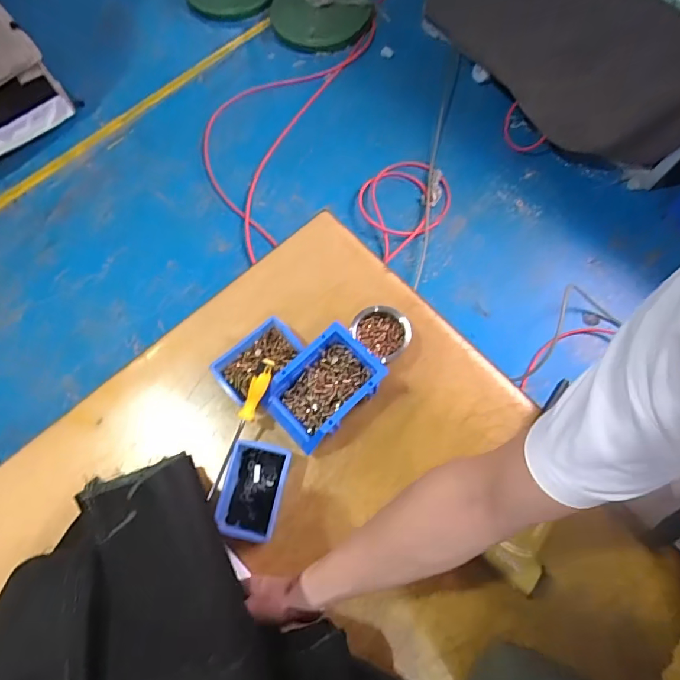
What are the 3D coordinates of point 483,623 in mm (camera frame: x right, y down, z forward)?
(212, 418, 675)

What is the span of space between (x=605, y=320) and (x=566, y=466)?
141.6 centimetres

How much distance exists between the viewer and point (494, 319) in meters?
1.578

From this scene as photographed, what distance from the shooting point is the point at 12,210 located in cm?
173.4

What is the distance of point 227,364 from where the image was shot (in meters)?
0.794

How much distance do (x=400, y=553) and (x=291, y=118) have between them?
1881mm

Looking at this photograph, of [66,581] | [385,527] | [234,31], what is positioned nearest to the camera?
[385,527]

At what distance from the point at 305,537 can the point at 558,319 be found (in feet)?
3.947

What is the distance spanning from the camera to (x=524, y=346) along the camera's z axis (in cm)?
151.8

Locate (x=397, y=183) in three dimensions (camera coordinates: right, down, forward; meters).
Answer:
(0.218, -0.595, 1.734)

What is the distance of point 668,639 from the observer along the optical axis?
0.669 m

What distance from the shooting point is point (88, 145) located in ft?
6.069

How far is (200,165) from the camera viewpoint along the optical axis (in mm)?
1838

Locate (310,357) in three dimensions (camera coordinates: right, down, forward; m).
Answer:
(-0.050, 0.030, 0.780)

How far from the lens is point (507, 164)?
176.3cm

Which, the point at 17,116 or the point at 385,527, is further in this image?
the point at 17,116

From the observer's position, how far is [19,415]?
1462mm

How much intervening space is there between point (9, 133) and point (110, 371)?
990 millimetres

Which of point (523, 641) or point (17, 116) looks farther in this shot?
point (17, 116)

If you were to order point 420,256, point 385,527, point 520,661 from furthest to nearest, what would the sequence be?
point 420,256, point 520,661, point 385,527

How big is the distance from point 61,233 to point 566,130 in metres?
1.959

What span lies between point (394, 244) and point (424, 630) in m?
1.230
